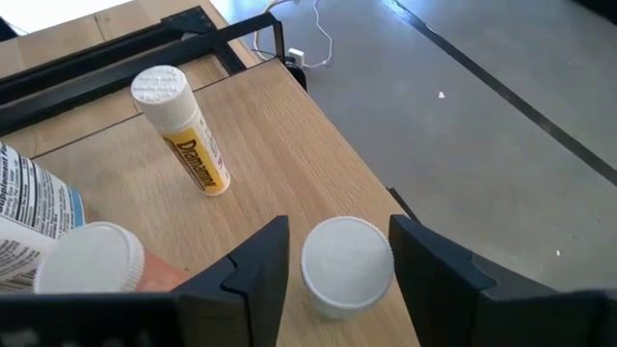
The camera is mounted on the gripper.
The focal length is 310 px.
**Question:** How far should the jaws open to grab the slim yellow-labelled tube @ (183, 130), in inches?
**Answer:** 0.7 in.

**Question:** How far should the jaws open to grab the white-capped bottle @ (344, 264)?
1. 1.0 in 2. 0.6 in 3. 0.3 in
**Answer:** 1

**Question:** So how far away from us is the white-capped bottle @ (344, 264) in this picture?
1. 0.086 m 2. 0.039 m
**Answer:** 1

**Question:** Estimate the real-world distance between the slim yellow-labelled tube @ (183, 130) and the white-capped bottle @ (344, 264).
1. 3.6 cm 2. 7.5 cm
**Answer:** 2

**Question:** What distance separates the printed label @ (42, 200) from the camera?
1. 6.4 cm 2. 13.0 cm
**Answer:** 2

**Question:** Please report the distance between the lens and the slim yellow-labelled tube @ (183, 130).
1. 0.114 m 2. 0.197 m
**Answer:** 1

